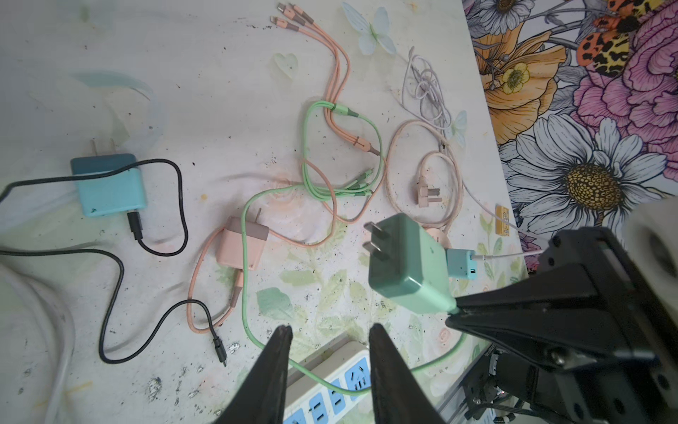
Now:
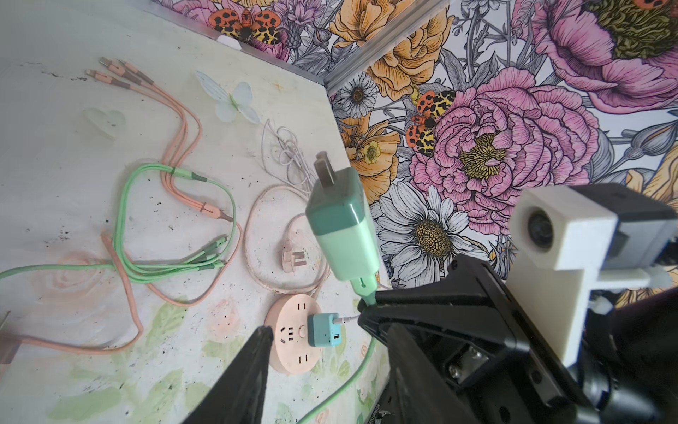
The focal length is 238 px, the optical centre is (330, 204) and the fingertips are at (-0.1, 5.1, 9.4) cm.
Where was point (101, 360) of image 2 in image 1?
[301, 251]
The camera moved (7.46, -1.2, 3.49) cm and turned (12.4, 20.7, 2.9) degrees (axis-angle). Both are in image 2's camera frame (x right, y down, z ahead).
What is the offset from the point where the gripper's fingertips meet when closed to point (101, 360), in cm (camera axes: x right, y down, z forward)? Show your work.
Same point in image 1: (301, 251)
Lens distortion: small
Without the rotation = (301, 251) rotated by (-12.4, -20.7, -2.9) degrees = (203, 322)
Shift in x = 203 - 101 = 102 px
Pixels from centre = 203 - 330 = -127 px
Depth = (focal length * move right - pixels from centre * move ahead) / shift = (238 * 7.46 - (-127) * 3.49) / 102 = (1775.48 - (-443.23)) / 102 = 2218.71 / 102 = 21.8 cm
Right of the camera ~ -21.0 cm
Down from the camera ~ 13.4 cm
Offset = (right, down, depth) - fingertips = (-21.0, 13.4, 21.8) - (-0.1, 5.1, 9.4) = (-20.9, 8.3, 12.4) cm
Is that point where the fingertips would close? no
